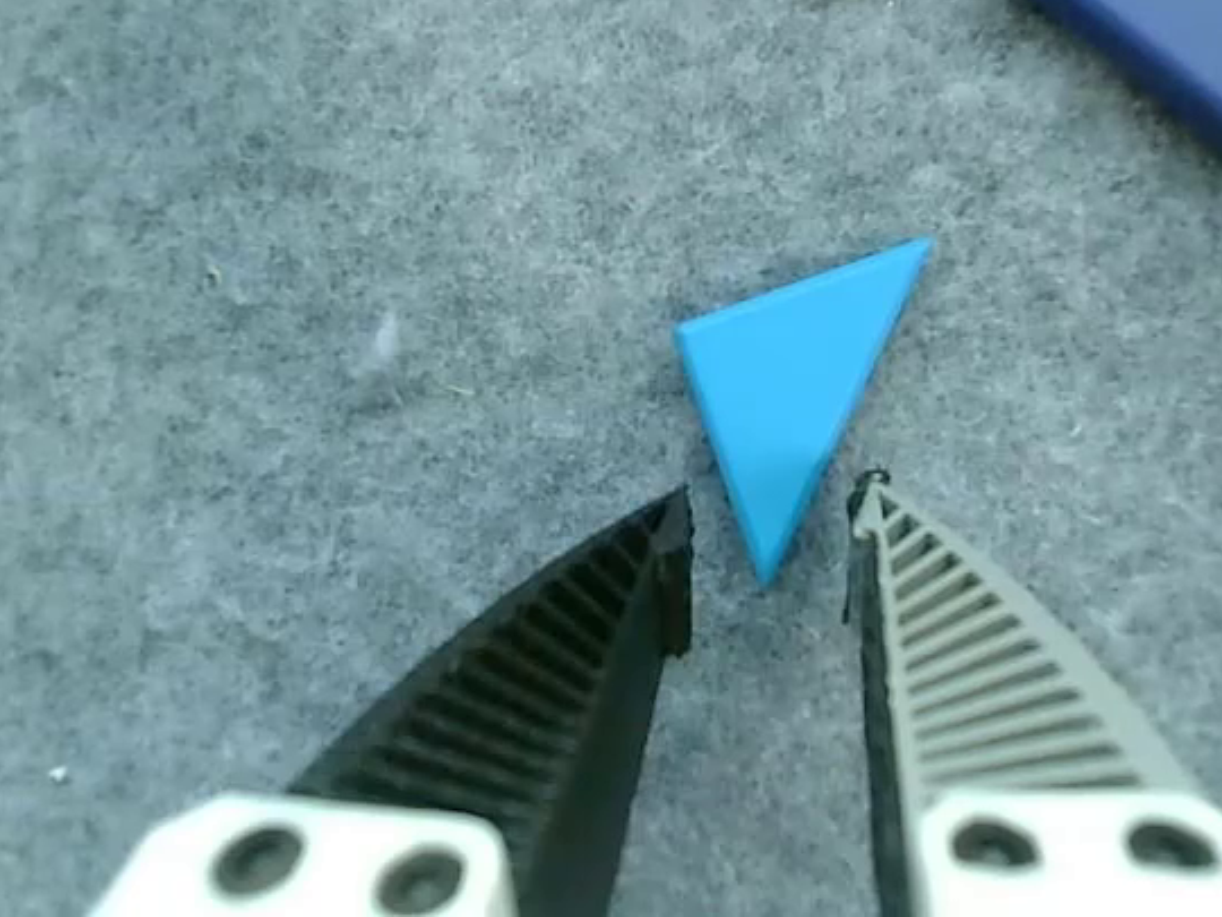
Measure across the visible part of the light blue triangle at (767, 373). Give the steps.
Physical size ~ 2.4 cm
Edge pixels: (677, 330), (851, 413)
Size in pixels = sqrt((851 - 677)**2 + (413 - 330)**2) = 193 px
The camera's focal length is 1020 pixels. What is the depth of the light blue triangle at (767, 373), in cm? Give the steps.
Depth = focal length * physical size / size in pixels = 1020 * 2.4 / 193 = 12.7 cm
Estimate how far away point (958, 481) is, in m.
0.13
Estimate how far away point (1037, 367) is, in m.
0.13
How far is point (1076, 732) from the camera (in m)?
0.09
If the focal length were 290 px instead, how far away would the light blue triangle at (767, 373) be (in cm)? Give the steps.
Depth = focal length * physical size / size in pixels = 290 * 2.4 / 193 = 3.6 cm
